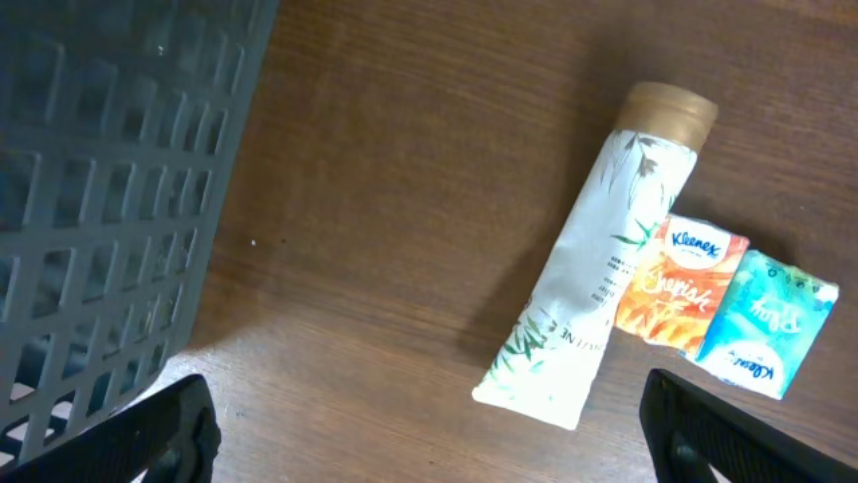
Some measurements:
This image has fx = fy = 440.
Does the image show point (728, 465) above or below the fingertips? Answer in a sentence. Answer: Point (728, 465) appears below the fingertips in the image.
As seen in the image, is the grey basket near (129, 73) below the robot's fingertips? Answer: No.
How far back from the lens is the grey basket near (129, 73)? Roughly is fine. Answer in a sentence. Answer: The camera sees the grey basket at a depth of 17 cm.
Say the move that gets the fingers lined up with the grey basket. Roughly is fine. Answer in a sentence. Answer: For a straight-on approach to the grey basket, shift the end effector 12 cm left and 6 cm up.
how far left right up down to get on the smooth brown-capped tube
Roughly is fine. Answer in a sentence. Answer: The planar move that aligns the end effector with the smooth brown-capped tube is 13 cm right and 3 cm up.
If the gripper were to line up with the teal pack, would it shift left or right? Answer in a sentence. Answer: With respect to the fingers, the teal pack is located on the right.
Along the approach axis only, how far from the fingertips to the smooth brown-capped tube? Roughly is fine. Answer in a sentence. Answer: Along the gripper's pointing direction, the smooth brown-capped tube lies ahead of the fingertips by 17 cm.
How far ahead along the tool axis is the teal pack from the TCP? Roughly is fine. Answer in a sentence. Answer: The approach-axis offset between the TCP and the teal pack is 14 cm.
